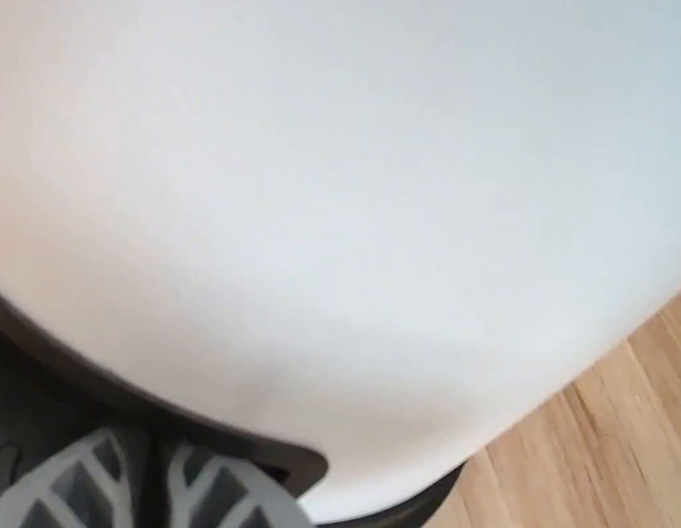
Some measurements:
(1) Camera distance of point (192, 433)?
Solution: I'd estimate 95 millimeters.
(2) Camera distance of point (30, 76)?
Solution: I'd estimate 66 millimeters.
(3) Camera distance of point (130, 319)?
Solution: I'd estimate 82 millimeters.
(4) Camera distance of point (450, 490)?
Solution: I'd estimate 165 millimeters.
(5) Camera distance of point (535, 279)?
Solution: I'd estimate 79 millimeters.
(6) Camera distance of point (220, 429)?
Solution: I'd estimate 94 millimeters.
